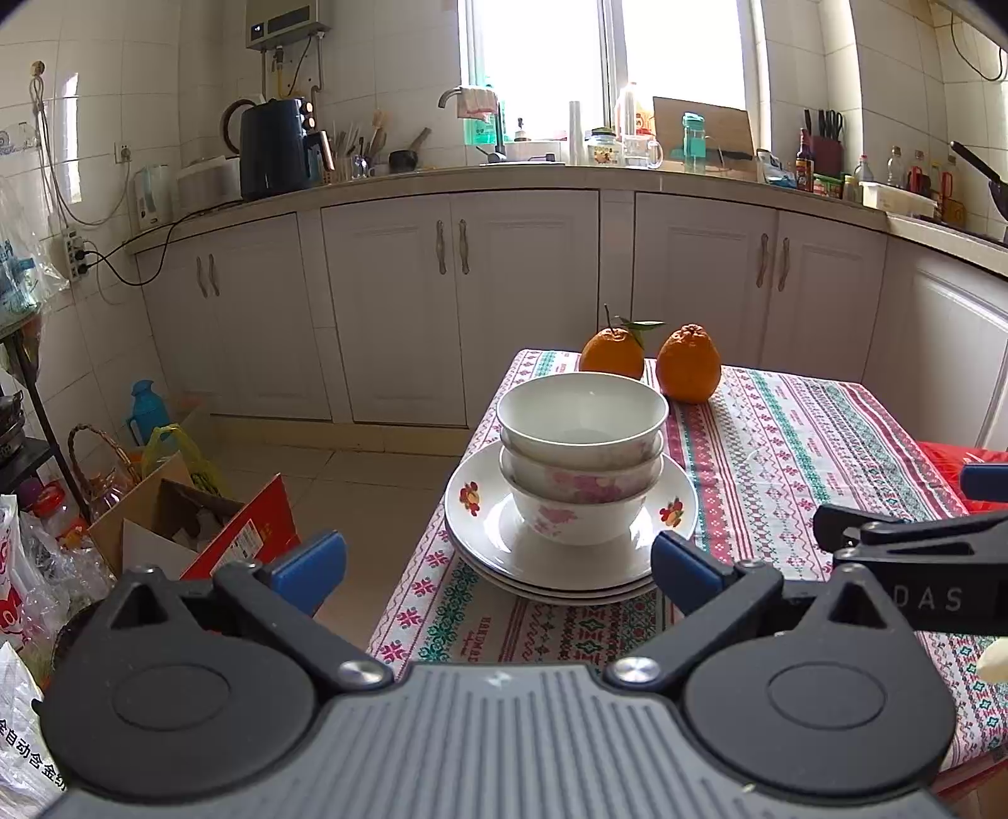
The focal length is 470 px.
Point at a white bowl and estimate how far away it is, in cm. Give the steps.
Location: (561, 484)
Opposite edges: (504, 474), (659, 475)
Span in pixels = sqrt((659 - 504)^2 + (475 - 474)^2) = 155 px
Actual span: about 9.7 cm
Depth = focal length * actual span / span in pixels = 470 * 9.7 / 155 = 29.4 cm
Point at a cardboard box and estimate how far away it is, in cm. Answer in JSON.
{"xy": [166, 501], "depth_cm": 81.1}
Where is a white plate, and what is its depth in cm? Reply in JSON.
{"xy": [488, 527], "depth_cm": 33.8}
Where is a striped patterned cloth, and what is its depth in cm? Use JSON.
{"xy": [778, 445], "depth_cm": 45.3}
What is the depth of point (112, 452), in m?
1.10
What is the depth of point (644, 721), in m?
0.04
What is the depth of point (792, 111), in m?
1.14
